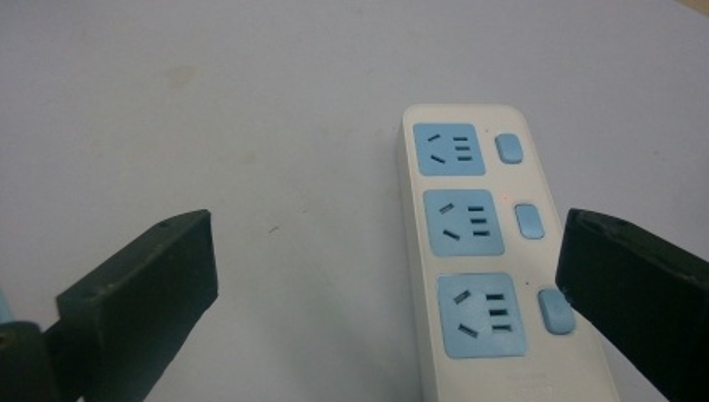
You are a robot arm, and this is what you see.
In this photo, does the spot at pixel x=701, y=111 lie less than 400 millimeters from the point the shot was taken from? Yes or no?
Yes
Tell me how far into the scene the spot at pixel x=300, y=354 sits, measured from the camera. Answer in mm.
167 millimeters
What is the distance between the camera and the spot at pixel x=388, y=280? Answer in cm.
18.5 centimeters
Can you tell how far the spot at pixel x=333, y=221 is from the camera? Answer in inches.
7.9 inches
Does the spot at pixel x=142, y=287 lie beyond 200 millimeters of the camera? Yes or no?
No
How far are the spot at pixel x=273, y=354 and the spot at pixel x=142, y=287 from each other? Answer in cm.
11.4 centimeters
